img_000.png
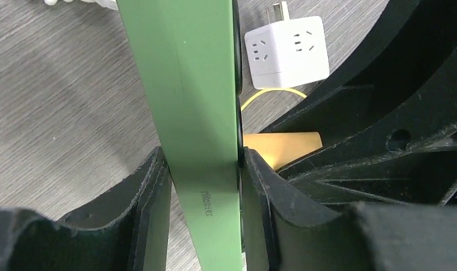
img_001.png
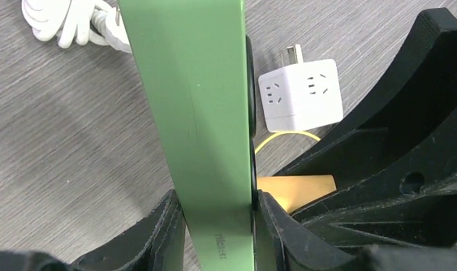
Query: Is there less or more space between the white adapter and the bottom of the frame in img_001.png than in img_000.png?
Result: less
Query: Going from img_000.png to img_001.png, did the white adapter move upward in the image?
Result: no
